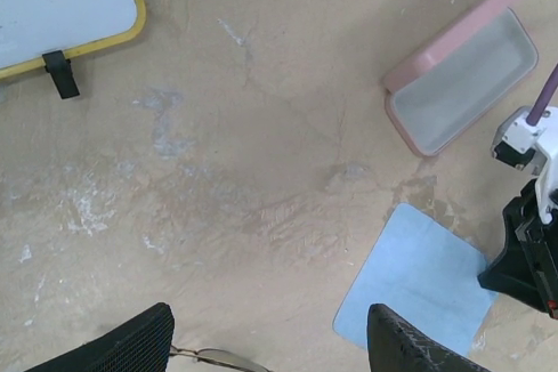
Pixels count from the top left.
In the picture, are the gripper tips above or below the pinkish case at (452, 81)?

below

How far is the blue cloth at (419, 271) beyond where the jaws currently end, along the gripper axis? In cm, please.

17.8 centimeters

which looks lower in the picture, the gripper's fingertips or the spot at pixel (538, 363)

the spot at pixel (538, 363)

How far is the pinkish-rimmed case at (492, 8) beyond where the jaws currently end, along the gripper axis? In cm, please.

27.1 centimeters

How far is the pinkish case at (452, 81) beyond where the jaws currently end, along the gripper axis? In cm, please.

31.0 centimeters

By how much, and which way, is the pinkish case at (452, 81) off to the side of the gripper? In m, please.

right 0.160 meters

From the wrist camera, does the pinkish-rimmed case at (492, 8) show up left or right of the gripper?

right

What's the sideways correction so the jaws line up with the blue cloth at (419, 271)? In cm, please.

right 12.7 centimeters

